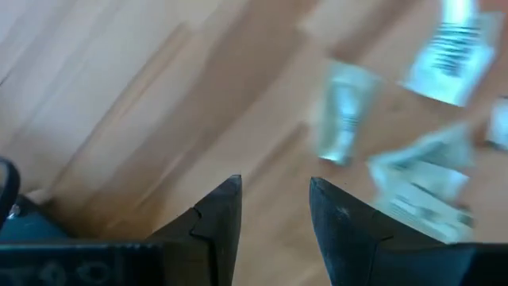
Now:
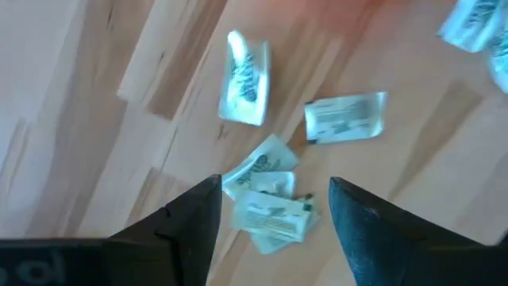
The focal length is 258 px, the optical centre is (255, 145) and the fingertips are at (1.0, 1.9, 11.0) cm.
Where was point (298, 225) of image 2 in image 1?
[449, 237]
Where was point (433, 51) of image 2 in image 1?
out of view
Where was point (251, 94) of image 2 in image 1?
[454, 68]
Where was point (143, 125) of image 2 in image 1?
[315, 69]
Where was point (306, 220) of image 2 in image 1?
[462, 236]
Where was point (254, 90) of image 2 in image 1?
[460, 66]
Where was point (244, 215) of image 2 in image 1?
[389, 207]
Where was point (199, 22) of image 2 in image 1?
out of view
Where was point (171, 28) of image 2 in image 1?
out of view
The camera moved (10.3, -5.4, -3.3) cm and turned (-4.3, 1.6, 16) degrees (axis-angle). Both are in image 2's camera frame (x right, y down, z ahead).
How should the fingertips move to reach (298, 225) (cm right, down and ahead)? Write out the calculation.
Match in image 1: (449, 237)
Lens distortion: small
Without the rotation = (449, 237) rotated by (4.3, -1.6, -16) degrees = (450, 161)
Shift in x = 450 - 298 = 152 px
Pixels from centre = 450 - 255 = 195 px
Depth = (focal length · move right - pixels from centre · move ahead) / shift = (258 · 10.3 - 195 · (-3.3)) / 152 = (2657.4 - (-643.5)) / 152 = 3300.9 / 152 = 21.7 cm
Right of the camera = (x - centre x) · depth / focal length = (298 - 255) · 21.7 / 258 = 3.6 cm
Down from the camera = (y - centre y) · depth / focal length = (225 - 145) · 21.7 / 258 = 6.7 cm
From the fingertips = (right, down, depth) - fingertips = (3.6, 6.7, 21.7) - (1.0, 1.9, 11.0) = (2.6, 4.8, 10.7) cm
If I closed now, would that point be between the fingertips? no
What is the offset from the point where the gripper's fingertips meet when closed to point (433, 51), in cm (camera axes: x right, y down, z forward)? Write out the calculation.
Match in image 1: out of view, so can't triangulate
Depth ≈ 19.6 cm
Right of the camera ≈ 13.7 cm
Down from the camera ≈ -7.3 cm
From the fingertips = (right, down, depth) - fingertips = (13.7, -7.3, 19.6) - (1.0, 1.9, 11.0) = (12.7, -9.2, 8.6) cm
If I closed now, would that point be between the fingertips? no
